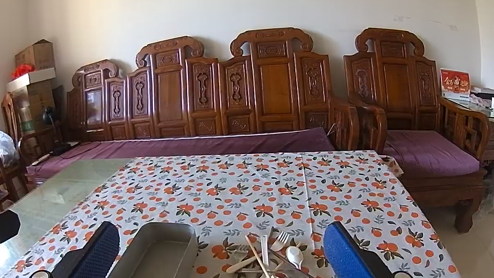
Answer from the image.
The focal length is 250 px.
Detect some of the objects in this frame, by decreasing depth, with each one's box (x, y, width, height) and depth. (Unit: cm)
cardboard box: [11, 80, 44, 28]; 173.8 cm
cardboard box: [15, 39, 40, 32]; 172.7 cm
cardboard box: [16, 103, 35, 31]; 164.6 cm
cardboard box: [7, 68, 49, 25]; 162.4 cm
carved wooden sofa: [66, 28, 293, 122]; 148.6 cm
carved wooden armchair: [344, 28, 145, 205]; 130.1 cm
purple seat cushion: [27, 128, 307, 52]; 129.5 cm
purple seat cushion: [383, 130, 97, 48]; 90.6 cm
metal fork: [270, 232, 20, 20]; 49.3 cm

